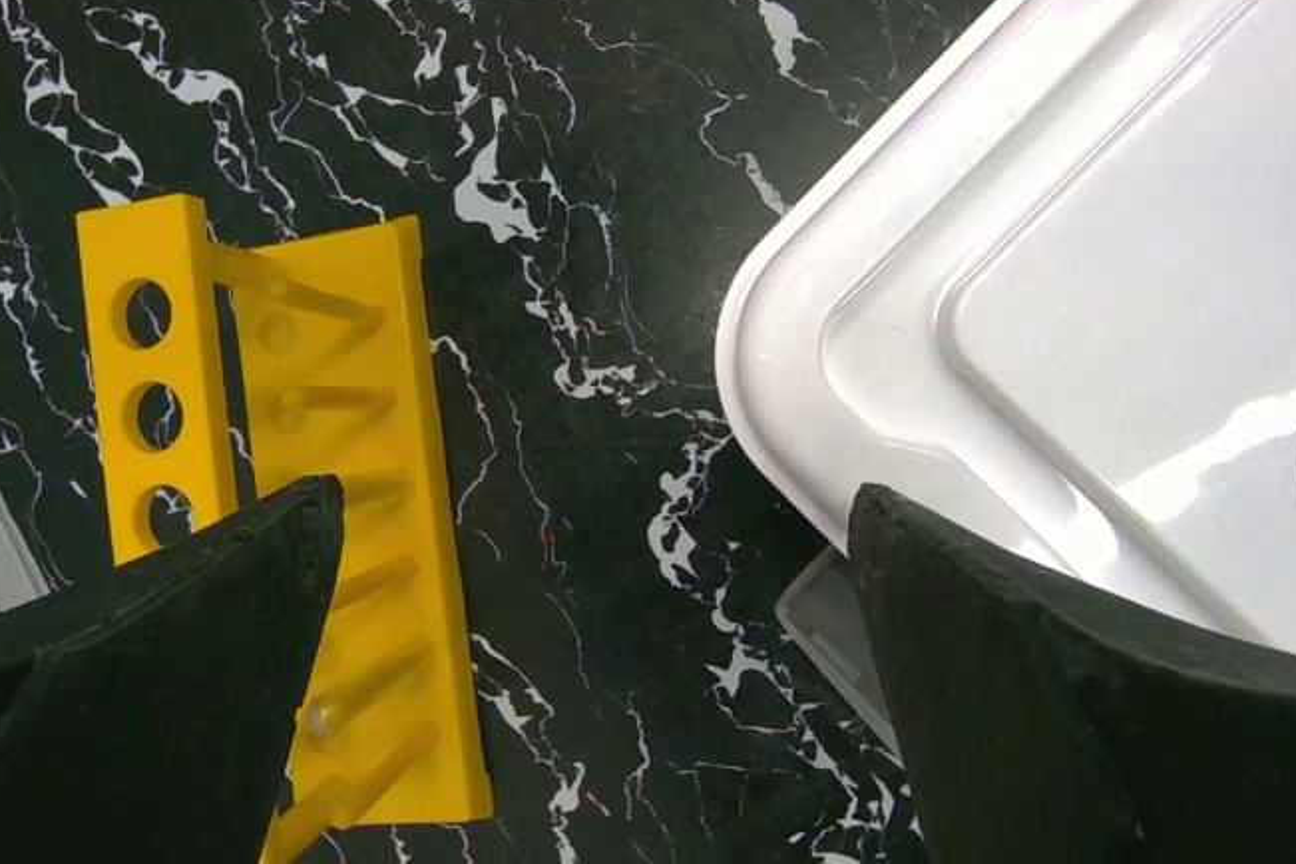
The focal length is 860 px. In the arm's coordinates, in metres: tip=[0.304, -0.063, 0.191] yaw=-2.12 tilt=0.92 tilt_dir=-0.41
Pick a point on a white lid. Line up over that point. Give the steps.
White lid: at (1121, 247)
Where the gripper would land: (680, 457)
Offset right in the image ≈ 0.091 m
Offset up in the image ≈ 0.044 m
Image right, in the arm's axes = (cos(yaw), sin(yaw)) = (cos(-2.12), sin(-2.12)) = (-0.522, -0.853)
Image up, in the arm's axes = (-sin(yaw), cos(yaw)) = (0.853, -0.522)
Move = offset right * image right + offset up * image up = 0.091 * (-0.522, -0.853) + 0.044 * (0.853, -0.522) = (-0.010, -0.101) m
Target = tip + move = (0.304, -0.063) + (-0.010, -0.101) = (0.294, -0.164) m
Length of the move = sqrt((-0.010)^2 + (-0.101)^2) = 0.101 m
Lined up before moving (within 0.02 m)? 0.101 >= 0.02, so no
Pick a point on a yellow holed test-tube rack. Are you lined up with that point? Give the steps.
Yellow holed test-tube rack: at (148, 241)
Where the gripper would land: (680, 457)
Offset right in the image ≈ -0.154 m
Offset up in the image ≈ 0.066 m
Image right, in the arm's axes = (cos(yaw), sin(yaw)) = (cos(-2.12), sin(-2.12)) = (-0.522, -0.853)
Image up, in the arm's axes = (-sin(yaw), cos(yaw)) = (0.853, -0.522)
Move = offset right * image right + offset up * image up = -0.154 * (-0.522, -0.853) + 0.066 * (0.853, -0.522) = (0.137, 0.097) m
Target = tip + move = (0.304, -0.063) + (0.137, 0.097) = (0.441, 0.034) m
Length of the move = sqrt(0.137^2 + 0.097^2) = 0.168 m
Lined up (within 0.02 m)? 0.168 >= 0.02, so no
